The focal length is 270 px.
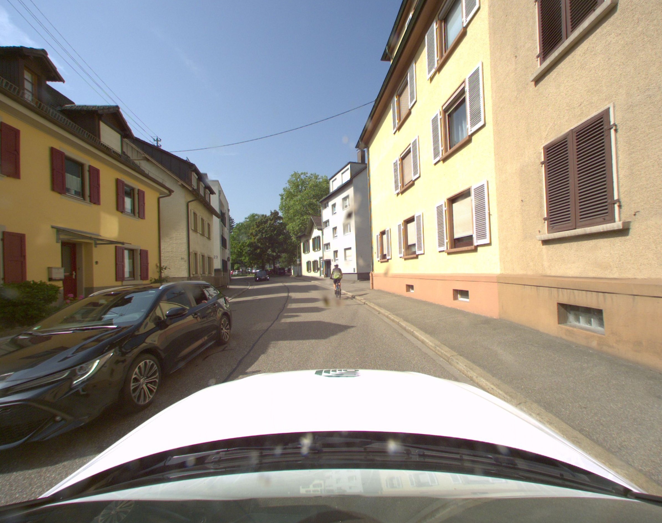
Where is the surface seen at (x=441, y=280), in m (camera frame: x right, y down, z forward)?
(3.53, 0.60, 8.58)

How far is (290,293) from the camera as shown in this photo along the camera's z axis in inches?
674

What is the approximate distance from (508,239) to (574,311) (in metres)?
1.95

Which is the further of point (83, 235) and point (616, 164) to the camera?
point (83, 235)

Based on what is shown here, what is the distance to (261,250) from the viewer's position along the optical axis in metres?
56.1

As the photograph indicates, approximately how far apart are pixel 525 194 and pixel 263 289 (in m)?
20.7

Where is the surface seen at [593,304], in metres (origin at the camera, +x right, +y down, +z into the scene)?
(3.75, 0.61, 3.81)

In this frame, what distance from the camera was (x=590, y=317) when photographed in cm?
410

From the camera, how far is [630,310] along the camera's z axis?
3337 mm

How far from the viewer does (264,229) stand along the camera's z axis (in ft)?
176

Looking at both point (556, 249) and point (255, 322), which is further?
point (255, 322)

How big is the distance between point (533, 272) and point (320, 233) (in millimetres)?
32877

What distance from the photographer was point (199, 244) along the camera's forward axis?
65.5 feet

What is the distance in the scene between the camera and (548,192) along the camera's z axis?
15.2 feet

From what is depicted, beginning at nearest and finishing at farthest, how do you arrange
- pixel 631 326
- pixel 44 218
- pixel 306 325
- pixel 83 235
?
1. pixel 631 326
2. pixel 306 325
3. pixel 44 218
4. pixel 83 235

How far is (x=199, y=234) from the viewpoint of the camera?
20031mm

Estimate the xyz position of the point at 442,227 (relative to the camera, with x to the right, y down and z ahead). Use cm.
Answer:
(352, -106, 847)

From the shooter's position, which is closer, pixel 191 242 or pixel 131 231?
pixel 131 231

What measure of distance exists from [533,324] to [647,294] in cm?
206

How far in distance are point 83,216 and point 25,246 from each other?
2.30 m

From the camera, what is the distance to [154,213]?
528 inches

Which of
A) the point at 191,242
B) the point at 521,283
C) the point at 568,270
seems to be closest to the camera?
the point at 568,270

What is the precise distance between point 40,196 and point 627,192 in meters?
12.8
